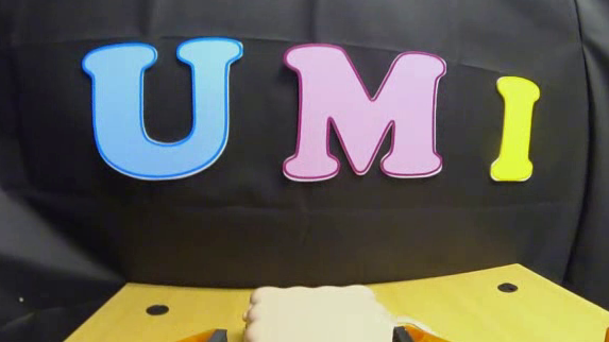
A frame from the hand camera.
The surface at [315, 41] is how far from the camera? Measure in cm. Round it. 70 cm.
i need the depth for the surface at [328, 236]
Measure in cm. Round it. 78 cm.
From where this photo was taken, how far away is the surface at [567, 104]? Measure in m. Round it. 0.81 m.
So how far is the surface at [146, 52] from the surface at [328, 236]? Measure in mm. 624 mm.
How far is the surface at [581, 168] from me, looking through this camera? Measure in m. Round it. 0.84 m.
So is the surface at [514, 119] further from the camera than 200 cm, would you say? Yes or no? No.
